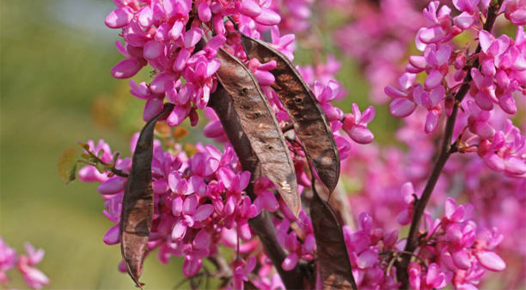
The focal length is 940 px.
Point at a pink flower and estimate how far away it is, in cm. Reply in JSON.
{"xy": [359, 125], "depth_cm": 43.1}
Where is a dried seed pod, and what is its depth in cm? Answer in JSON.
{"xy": [138, 202], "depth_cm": 40.2}
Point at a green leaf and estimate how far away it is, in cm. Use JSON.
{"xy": [68, 164], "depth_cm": 44.5}
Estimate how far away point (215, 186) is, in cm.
41.5
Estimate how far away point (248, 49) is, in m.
0.411
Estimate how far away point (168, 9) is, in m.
0.391
